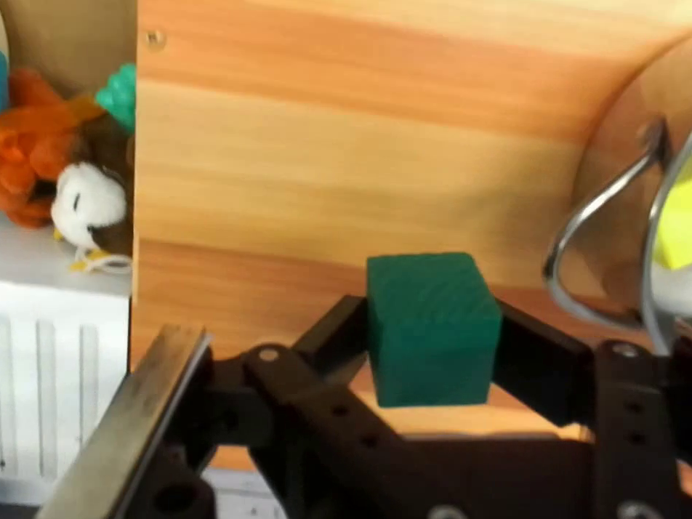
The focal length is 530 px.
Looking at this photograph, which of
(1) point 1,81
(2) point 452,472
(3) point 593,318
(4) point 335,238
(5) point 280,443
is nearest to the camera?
(2) point 452,472

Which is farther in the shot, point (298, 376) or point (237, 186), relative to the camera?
point (237, 186)

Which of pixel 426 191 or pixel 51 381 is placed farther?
pixel 51 381

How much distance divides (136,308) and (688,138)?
8.16 inches

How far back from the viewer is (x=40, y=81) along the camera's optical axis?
0.832 ft

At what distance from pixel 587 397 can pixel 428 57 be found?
13.9 cm

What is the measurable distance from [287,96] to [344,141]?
0.027 m

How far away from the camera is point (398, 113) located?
203 millimetres

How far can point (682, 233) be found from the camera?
19.1 centimetres

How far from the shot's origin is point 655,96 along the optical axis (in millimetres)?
177

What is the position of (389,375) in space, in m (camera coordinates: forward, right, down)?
(0.135, 0.011, 0.029)

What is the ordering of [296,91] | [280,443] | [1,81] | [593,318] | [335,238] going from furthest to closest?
[1,81]
[335,238]
[296,91]
[593,318]
[280,443]

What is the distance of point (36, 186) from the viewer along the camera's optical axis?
257 millimetres

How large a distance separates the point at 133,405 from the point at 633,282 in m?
0.148

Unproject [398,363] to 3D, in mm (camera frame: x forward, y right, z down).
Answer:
(134, 13, 26)

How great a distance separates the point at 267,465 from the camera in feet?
0.380

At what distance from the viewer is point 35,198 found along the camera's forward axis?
257 mm

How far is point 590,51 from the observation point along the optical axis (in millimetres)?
197

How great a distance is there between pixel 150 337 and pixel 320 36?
145mm

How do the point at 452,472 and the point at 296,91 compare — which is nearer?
the point at 452,472

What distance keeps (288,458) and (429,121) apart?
143 millimetres

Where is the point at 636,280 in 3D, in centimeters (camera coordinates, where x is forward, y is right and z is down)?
(16.6, 8.9, 0.7)

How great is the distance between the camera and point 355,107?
0.201m
